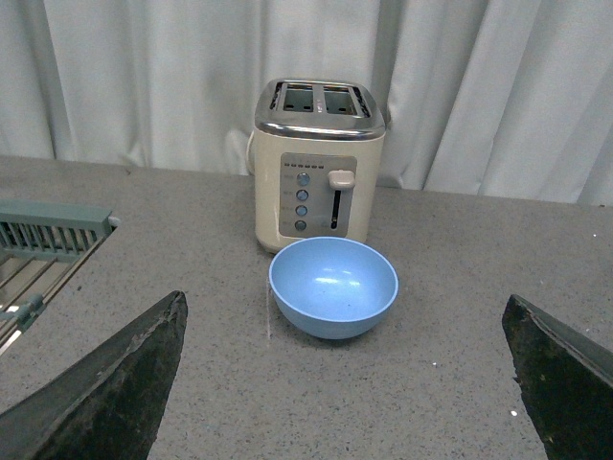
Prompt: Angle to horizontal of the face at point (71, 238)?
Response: 84°.

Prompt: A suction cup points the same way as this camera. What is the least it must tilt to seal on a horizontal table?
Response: 58°.

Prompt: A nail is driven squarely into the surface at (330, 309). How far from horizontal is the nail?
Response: 89°.

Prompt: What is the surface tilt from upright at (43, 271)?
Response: 82°.

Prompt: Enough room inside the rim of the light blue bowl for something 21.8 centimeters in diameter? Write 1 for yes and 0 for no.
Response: 0

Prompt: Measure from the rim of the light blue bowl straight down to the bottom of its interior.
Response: 5.3 centimeters.

